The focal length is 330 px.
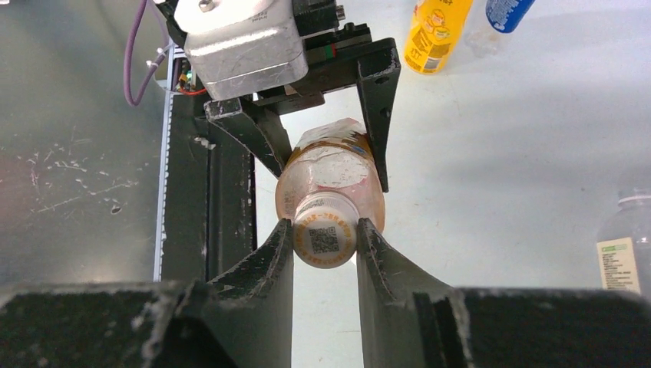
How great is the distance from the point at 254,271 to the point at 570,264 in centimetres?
47.8

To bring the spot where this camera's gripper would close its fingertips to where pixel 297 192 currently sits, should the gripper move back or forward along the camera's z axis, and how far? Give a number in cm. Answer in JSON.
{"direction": "forward", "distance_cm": 2.3}

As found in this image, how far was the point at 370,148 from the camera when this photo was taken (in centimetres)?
22.8

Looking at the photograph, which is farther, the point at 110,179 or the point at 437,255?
the point at 110,179

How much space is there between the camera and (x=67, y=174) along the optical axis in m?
0.467

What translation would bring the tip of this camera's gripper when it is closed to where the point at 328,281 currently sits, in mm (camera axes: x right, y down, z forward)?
(1, 106, 272)

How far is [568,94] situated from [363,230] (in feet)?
1.766

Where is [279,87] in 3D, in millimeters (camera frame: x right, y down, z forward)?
(-32, -63, 216)

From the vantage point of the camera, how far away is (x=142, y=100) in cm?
50.4

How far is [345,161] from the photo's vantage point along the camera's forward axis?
171 mm

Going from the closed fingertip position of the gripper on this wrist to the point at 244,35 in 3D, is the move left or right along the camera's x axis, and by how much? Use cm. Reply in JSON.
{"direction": "left", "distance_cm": 2.8}

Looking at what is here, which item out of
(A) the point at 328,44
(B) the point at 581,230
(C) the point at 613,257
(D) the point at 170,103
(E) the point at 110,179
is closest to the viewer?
(A) the point at 328,44

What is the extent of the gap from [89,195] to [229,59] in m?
0.456

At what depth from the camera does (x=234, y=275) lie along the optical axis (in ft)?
0.277

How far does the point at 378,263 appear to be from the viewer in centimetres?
9.2

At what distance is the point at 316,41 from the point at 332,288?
32.4 centimetres

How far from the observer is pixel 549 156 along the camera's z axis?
18.46 inches

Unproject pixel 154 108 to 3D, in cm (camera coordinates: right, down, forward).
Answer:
(-26.3, -11.5, 49.8)

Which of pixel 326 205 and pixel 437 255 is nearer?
pixel 326 205

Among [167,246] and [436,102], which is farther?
[436,102]

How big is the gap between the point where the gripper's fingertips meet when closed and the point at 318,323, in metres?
0.300

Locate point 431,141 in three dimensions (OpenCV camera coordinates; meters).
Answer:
(0.150, -0.062, 0.478)

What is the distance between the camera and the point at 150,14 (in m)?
0.555

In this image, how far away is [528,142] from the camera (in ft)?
1.560

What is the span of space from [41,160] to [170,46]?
0.254m

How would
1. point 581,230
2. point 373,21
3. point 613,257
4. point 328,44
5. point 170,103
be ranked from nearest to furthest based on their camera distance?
point 328,44, point 613,257, point 581,230, point 170,103, point 373,21

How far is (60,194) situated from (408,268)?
0.543 m
